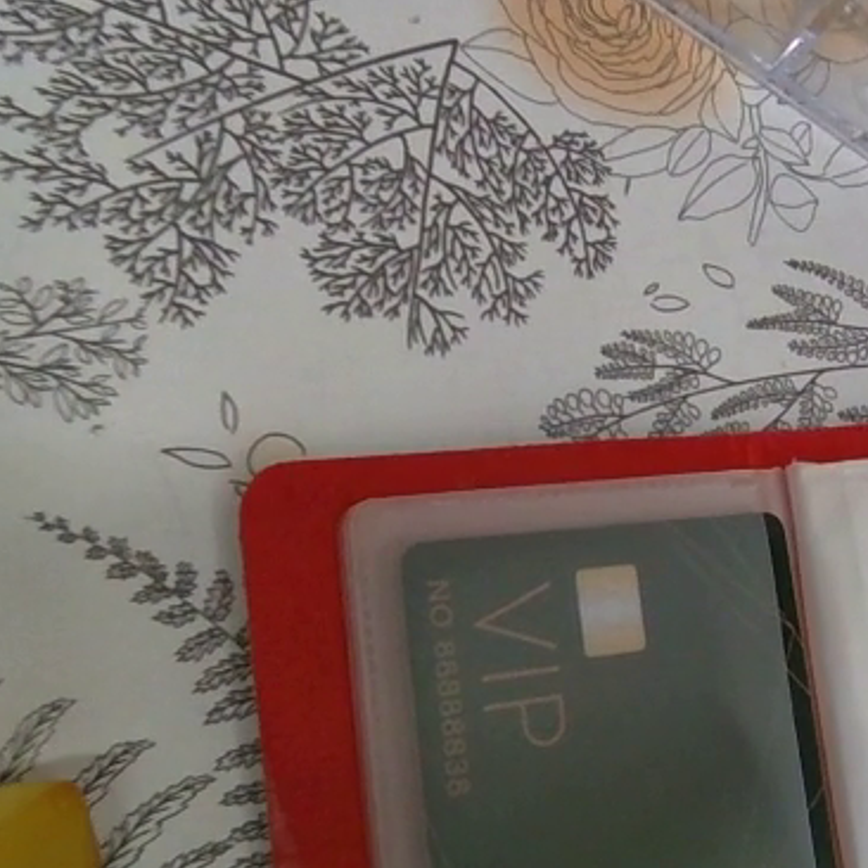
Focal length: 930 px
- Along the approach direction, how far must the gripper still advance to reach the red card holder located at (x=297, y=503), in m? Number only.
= 0.031
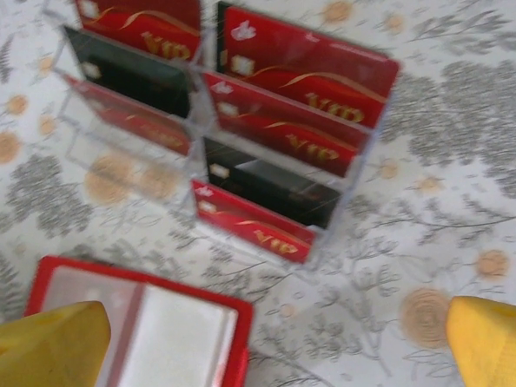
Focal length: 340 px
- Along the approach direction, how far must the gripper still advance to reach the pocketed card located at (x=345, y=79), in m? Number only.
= 0.095
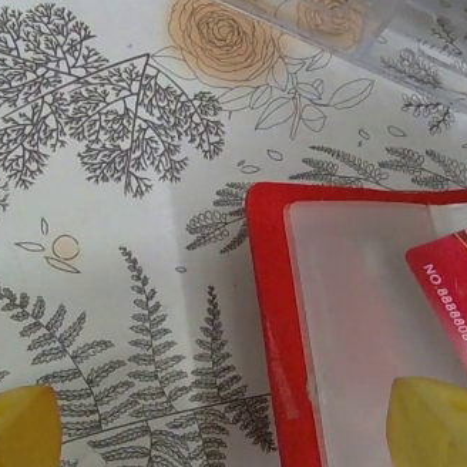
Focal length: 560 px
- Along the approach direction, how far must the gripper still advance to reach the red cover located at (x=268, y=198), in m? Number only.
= 0.075
